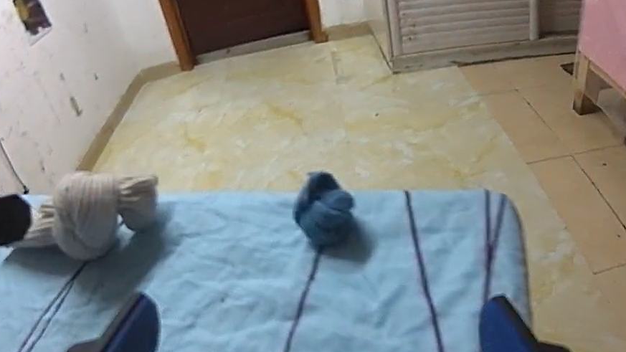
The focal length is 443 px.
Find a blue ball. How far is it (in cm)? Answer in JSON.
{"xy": [324, 218], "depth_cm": 23.9}
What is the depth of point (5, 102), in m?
1.307
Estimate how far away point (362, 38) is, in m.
2.437
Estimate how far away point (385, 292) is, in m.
0.218
